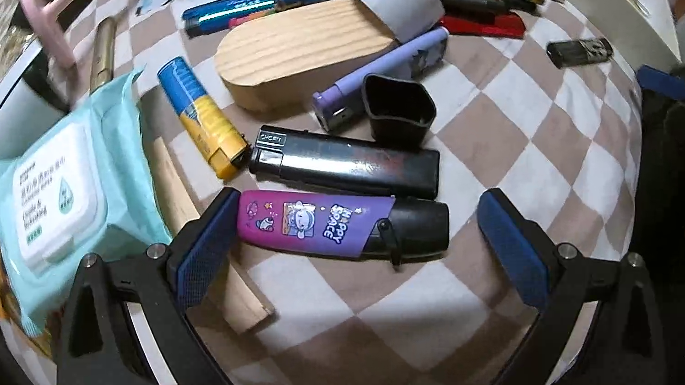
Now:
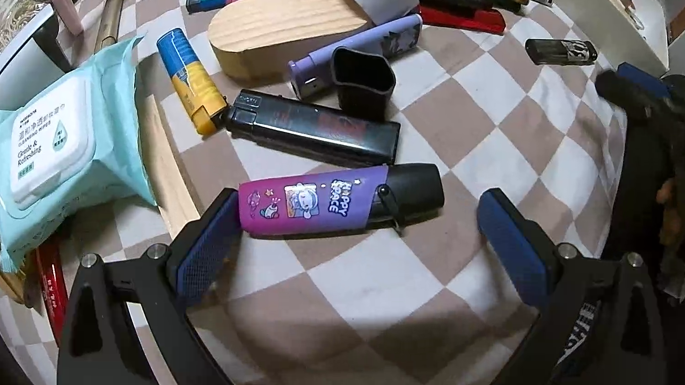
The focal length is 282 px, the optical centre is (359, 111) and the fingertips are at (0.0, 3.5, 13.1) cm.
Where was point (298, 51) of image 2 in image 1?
[322, 80]
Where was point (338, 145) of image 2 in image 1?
[378, 182]
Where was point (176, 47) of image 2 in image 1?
[180, 80]
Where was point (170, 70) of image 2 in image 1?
[177, 106]
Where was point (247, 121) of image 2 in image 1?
[273, 162]
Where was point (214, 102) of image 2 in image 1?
[232, 143]
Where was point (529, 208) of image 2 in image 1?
[565, 220]
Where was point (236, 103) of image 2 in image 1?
[258, 143]
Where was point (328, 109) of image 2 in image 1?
[362, 142]
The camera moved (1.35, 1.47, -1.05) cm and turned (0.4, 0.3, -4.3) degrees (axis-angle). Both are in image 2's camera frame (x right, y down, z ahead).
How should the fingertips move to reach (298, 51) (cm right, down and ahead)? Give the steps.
Same point in image 1: (322, 80)
Lens distortion: too large to triangulate
Estimated depth ≈ 13.5 cm
Right of the camera ≈ -3.0 cm
Down from the camera ≈ -3.0 cm
From the fingertips = (right, down, depth) - fingertips = (-3.0, -3.0, 13.5) - (0.0, 3.5, 13.1) = (-3.0, -6.5, 0.4) cm
Would closing now pinch that exact spot? no
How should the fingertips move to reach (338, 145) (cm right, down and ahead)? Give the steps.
Same point in image 1: (378, 182)
Lens distortion: small
Corrected for the turn = (378, 182) rotated by (-0.4, -0.3, 4.3) degrees = (371, 185)
Shift in y = 185 - 145 = 40 px
Pixels from centre = 185 - 111 = 74 px
Depth = (focal length · move down - pixels from centre · move ahead) / shift = (282 · 1.47 - 74 · (-1.05)) / 40 = (414.54 - (-77.7)) / 40 = 492.24 / 40 = 12.3 cm
Right of the camera = (x - centre x) · depth / focal length = (338 - 359) · 12.3 / 282 = -0.9 cm
Down from the camera = (y - centre y) · depth / focal length = (145 - 111) · 12.3 / 282 = 1.5 cm
From the fingertips = (right, down, depth) - fingertips = (-0.9, 1.5, 12.3) - (0.0, 3.5, 13.1) = (-0.9, -2.0, -0.8) cm
Would closing now pinch that exact spot? no
